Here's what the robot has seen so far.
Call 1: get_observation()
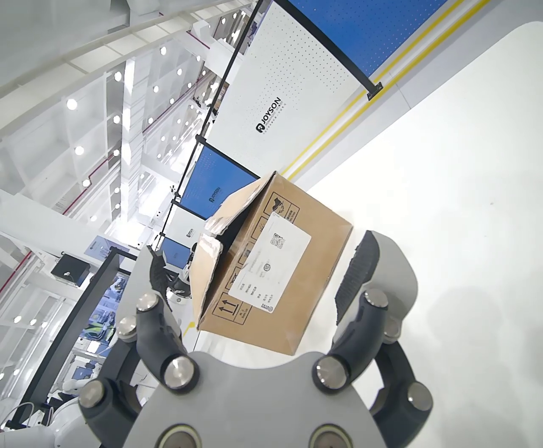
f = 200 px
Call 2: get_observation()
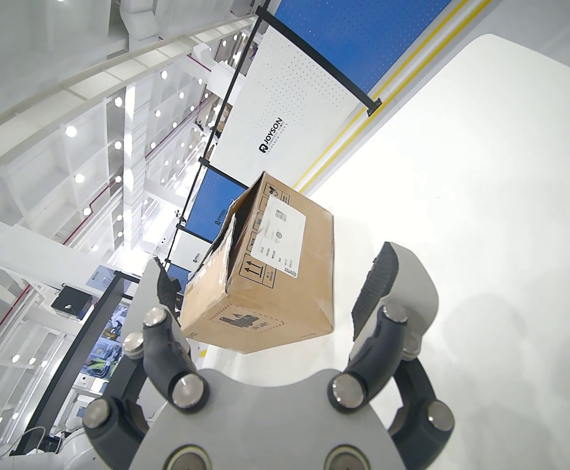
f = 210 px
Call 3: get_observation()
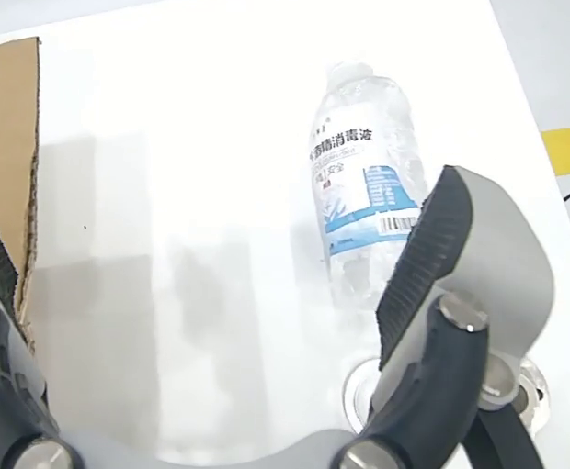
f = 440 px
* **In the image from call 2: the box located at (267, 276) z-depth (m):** 0.287
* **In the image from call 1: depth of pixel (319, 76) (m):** 1.709
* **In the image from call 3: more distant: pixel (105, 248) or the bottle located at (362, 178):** pixel (105, 248)
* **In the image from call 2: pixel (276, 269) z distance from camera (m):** 0.299
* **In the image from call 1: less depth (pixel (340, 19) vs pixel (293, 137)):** pixel (340, 19)
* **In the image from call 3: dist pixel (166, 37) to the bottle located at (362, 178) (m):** 0.221
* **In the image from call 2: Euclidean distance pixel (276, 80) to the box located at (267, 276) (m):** 2.100
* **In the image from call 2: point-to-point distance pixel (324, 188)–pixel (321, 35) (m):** 1.767
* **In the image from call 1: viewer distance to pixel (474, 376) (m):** 0.152
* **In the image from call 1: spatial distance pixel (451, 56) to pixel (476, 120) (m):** 1.540
